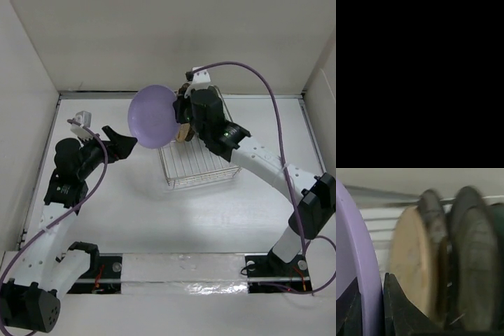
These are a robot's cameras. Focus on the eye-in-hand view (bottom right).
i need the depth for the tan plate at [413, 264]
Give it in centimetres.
Roughly 33.7 cm
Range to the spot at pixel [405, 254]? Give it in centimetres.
Roughly 38.7 cm
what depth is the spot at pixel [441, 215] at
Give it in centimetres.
Roughly 30.9 cm
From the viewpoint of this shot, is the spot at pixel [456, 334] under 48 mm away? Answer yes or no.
Yes
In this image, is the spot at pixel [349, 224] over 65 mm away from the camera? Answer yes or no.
Yes
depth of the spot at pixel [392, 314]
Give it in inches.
Roughly 3.6 in
